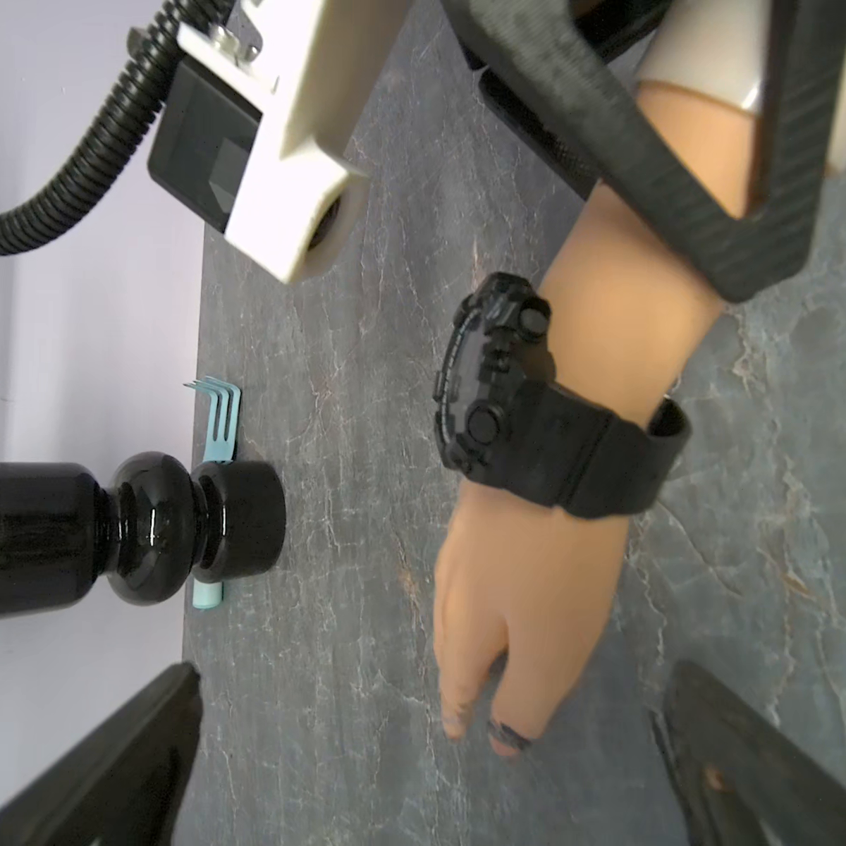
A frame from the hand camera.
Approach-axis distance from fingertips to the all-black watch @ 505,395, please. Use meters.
around 0.034 meters

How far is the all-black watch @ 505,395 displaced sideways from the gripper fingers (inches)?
right: 0.7 inches

